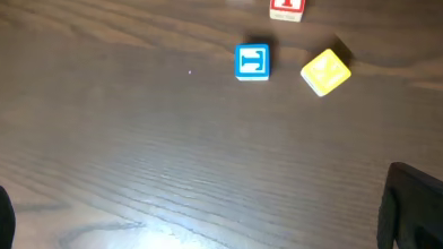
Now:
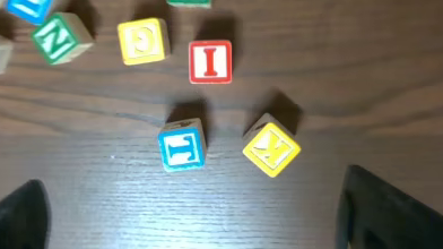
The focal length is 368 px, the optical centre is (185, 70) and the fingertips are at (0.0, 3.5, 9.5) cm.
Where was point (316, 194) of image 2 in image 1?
[357, 127]
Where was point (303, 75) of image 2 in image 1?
[359, 28]
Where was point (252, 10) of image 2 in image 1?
out of view
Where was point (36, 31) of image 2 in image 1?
out of view
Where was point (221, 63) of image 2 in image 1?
out of view
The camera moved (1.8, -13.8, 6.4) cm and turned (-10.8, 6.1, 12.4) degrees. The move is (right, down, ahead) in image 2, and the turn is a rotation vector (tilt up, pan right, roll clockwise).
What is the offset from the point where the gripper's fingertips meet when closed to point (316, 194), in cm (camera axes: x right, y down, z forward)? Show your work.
Same point in image 1: (357, 127)
Lens distortion: small
Corrected for the turn = (357, 127) rotated by (10.8, -6.1, -12.4) degrees = (312, 24)
Parallax in y = 24 - 194 = -170 px
Pixels from centre = 24 - 70 = -46 px
Depth = (focal length * move down - pixels from centre * move ahead) / parallax = (368 * (-13.8) - (-46) * 6.4) / (-170) = (-5078.4 - (-294.4)) / (-170) = -4784 / (-170) = 28.1 cm
Right of the camera: about 10.2 cm
Down from the camera: about 9.5 cm
Offset = (right, down, depth) - fingertips = (10.2, 9.5, 28.1) - (0.0, 3.5, 9.5) = (10.2, 6.0, 18.6) cm
Between the fingers? no
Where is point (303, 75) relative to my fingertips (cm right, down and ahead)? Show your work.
Same point in image 1: (359, 28)
Lens distortion: small
Corrected for the turn = (359, 28) rotated by (10.8, -6.1, -12.4) degrees = (300, -74)
Parallax in y = -74 - 75 = -149 px
Pixels from centre = -74 - 70 = -144 px
Depth = (focal length * move down - pixels from centre * move ahead) / parallax = (368 * (-13.8) - (-144) * 6.4) / (-149) = (-5078.4 - (-921.6)) / (-149) = -4156.8 / (-149) = 27.9 cm
Right of the camera = (x - centre x) * depth / focal length = (303 - 185) * 27.9 / 368 = 8.9 cm
Down from the camera = (y - centre y) * depth / focal length = (75 - 70) * 27.9 / 368 = 0.4 cm
Offset = (right, down, depth) - fingertips = (8.9, 0.4, 27.9) - (0.0, 3.5, 9.5) = (8.9, -3.1, 18.4) cm
Between the fingers? no
